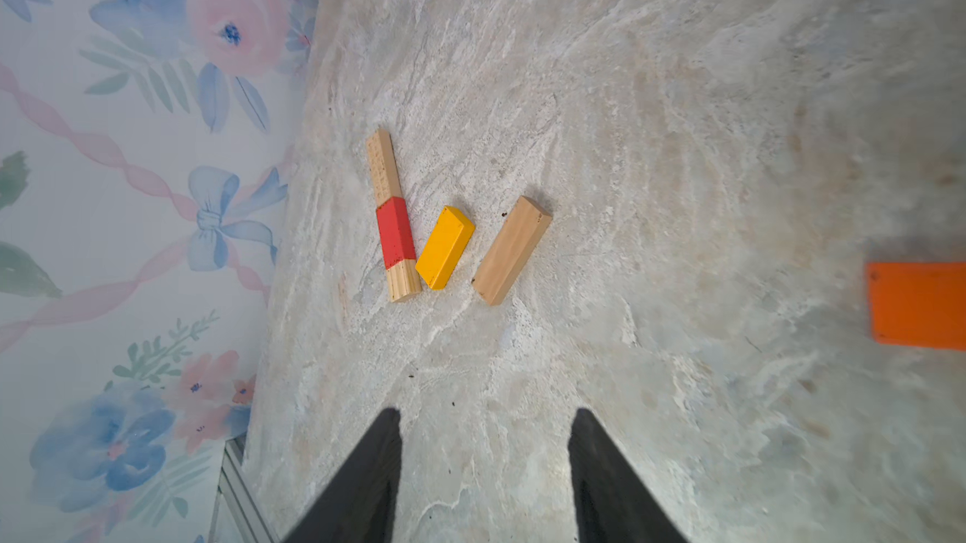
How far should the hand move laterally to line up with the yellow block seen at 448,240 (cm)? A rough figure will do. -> Left 4 cm.
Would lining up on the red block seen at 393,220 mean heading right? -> No.
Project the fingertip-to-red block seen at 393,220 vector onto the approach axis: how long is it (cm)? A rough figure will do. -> ~25 cm.
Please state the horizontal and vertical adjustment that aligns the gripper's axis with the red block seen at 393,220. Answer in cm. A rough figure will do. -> Left 9 cm; down 7 cm.
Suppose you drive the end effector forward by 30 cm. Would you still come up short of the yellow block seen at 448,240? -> No.
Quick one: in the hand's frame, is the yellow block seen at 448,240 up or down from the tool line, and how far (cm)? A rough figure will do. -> Down 6 cm.
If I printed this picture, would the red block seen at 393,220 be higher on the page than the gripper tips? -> Yes.
